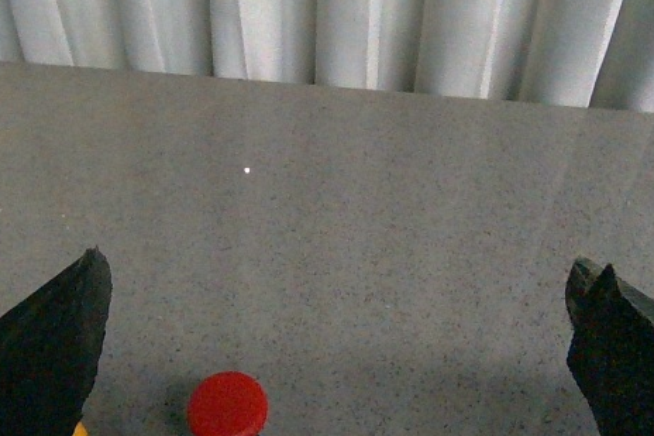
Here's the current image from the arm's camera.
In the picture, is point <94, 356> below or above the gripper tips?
Point <94, 356> appears below the gripper tips in the picture.

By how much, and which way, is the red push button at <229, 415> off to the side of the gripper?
It's 3.4 cm to the left.

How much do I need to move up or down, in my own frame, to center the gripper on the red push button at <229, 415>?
About 16.5 cm down.

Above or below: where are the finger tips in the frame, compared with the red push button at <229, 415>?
In the frame, the finger tips are above the red push button at <229, 415>.

